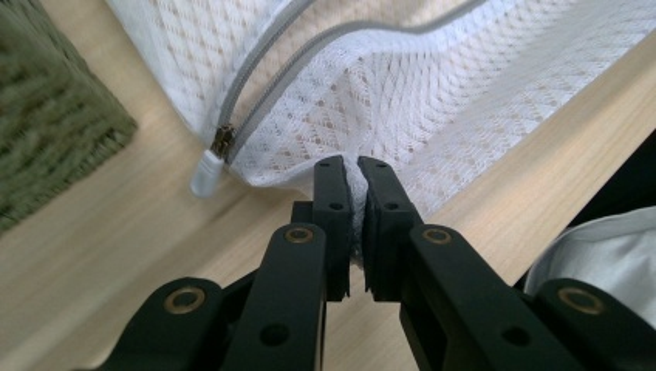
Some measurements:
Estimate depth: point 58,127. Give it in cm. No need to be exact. 10 centimetres
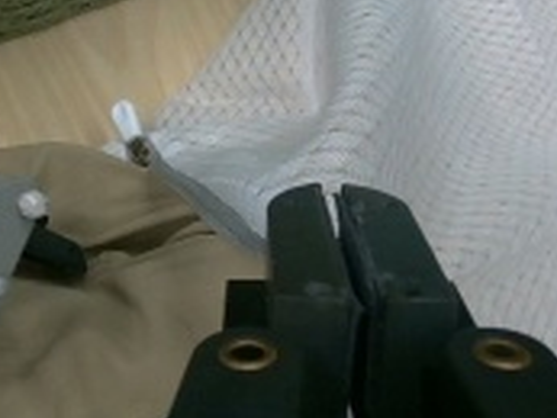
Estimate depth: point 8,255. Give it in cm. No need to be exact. 13 centimetres
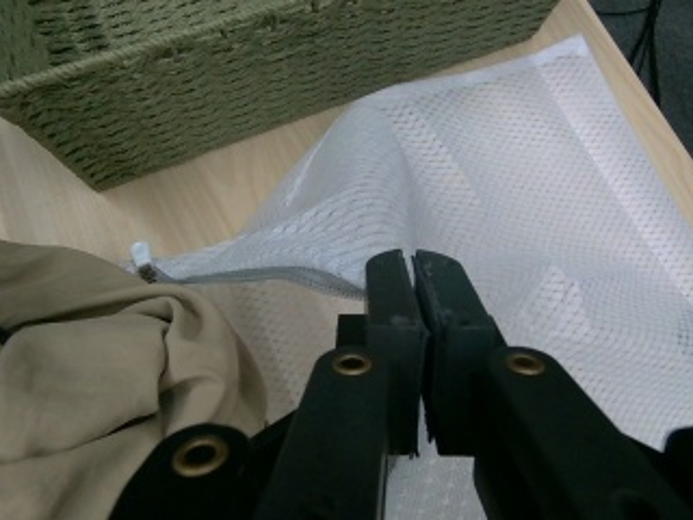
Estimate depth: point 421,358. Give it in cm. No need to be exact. 8 centimetres
